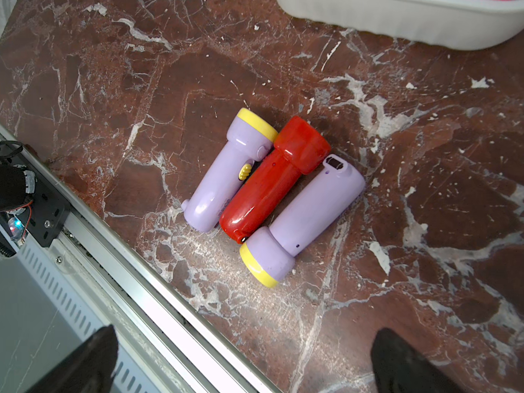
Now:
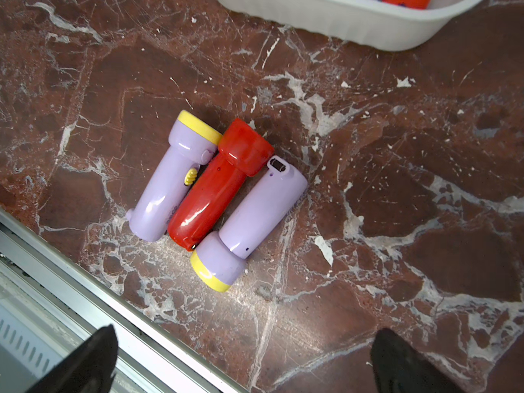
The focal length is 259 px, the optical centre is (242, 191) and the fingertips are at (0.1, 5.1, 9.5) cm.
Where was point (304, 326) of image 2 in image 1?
[354, 337]
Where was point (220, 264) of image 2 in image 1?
[270, 259]
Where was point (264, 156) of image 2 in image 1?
[320, 154]
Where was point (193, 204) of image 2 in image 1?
[245, 198]
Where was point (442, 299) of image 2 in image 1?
out of view
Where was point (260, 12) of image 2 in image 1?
[322, 16]
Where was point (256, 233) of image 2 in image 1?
[308, 230]
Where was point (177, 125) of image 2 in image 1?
[236, 122]
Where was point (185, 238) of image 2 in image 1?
[235, 230]
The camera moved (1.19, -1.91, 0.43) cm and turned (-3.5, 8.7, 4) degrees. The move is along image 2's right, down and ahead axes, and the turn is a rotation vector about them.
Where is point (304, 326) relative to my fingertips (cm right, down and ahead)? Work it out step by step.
Match in image 1: (354, 337)
Lens distortion: small
With the camera's turn undone = (354, 337) rotated by (3.5, -8.7, -4) degrees = (316, 304)
Shift in y = 304 − 326 = -22 px
Pixels from centre = 304 − 191 = 113 px
Depth = (focal length × move down − pixels from centre × move ahead) ÷ shift = (259 × (-1.91) − 113 × 0.43) ÷ (-22) = (-494.69 − 48.59) ÷ (-22) = -543.28 ÷ (-22) = 24.7 cm
Right of the camera ≈ 6.0 cm
Down from the camera ≈ 12.1 cm
From the fingertips = (right, down, depth) − fingertips = (6.0, 12.1, 24.7) − (0.1, 5.1, 9.5) = (5.9, 7.0, 15.2) cm
Is that point where the fingertips would close? no
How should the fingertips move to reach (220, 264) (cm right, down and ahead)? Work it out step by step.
Match in image 1: (270, 259)
Lens distortion: small
With the camera's turn undone = (270, 259) rotated by (3.5, -8.7, -4) degrees = (234, 241)
Shift in y = 241 − 264 = -23 px
Pixels from centre = 241 − 191 = 50 px
Depth = (focal length × move down − pixels from centre × move ahead) ÷ shift = (259 × (-1.91) − 50 × 0.43) ÷ (-23) = (-494.69 − 21.5) ÷ (-23) = -516.19 ÷ (-23) = 22.4 cm
Right of the camera ≈ -1.9 cm
Down from the camera ≈ 5.9 cm
From the fingertips = (right, down, depth) − fingertips = (-1.9, 5.9, 22.4) − (0.1, 5.1, 9.5) = (-2.0, 0.8, 12.9) cm
Is that point where the fingertips would close? no
